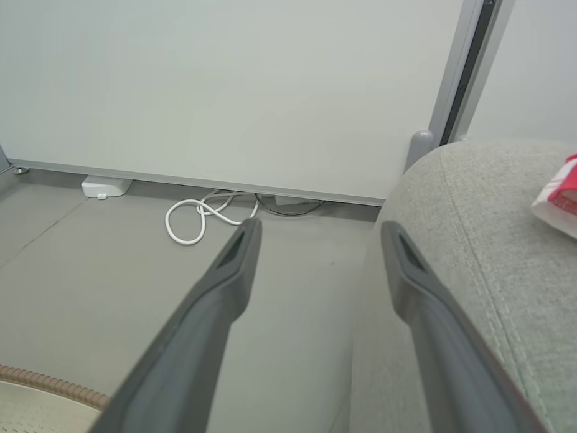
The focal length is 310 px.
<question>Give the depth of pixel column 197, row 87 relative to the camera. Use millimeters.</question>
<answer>Around 581 mm.</answer>
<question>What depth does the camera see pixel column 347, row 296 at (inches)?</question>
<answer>That's 21.5 in.</answer>
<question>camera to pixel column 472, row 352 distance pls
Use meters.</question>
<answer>The camera is 0.058 m from pixel column 472, row 352.</answer>
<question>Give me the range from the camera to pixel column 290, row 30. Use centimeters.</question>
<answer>Estimated at 49.2 cm.</answer>
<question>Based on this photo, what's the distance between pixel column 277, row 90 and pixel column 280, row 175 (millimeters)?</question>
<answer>It's about 177 mm.</answer>
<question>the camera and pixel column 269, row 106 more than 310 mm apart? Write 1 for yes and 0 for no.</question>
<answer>1</answer>
